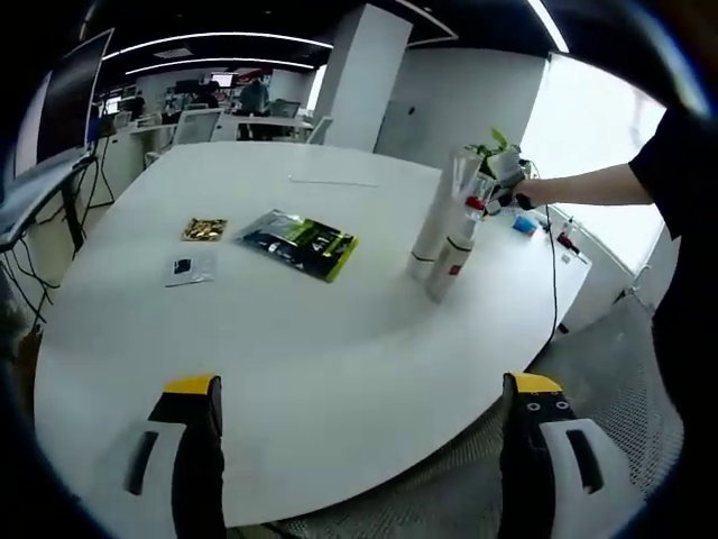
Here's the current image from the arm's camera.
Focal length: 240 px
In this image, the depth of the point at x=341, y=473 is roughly 11.9 centimeters.
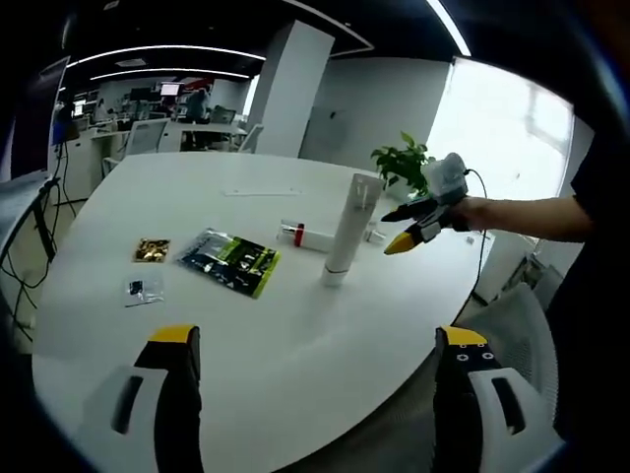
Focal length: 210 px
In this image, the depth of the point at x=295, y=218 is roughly 52.8 centimeters.
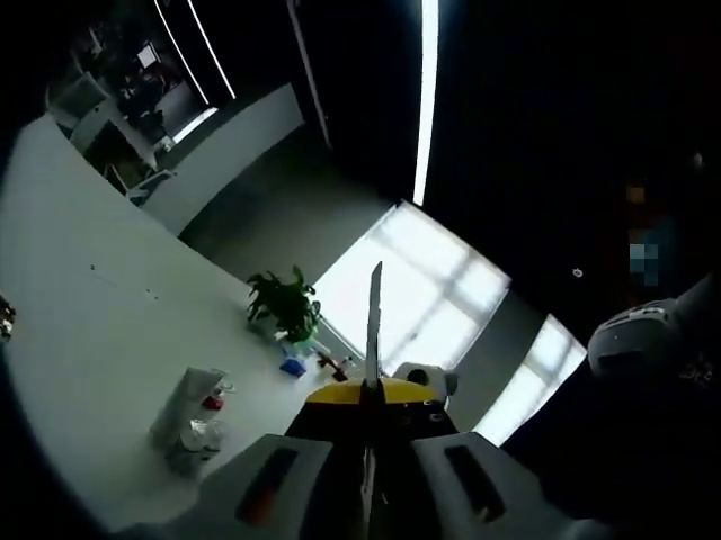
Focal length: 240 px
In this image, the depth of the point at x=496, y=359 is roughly 215.7 centimeters.
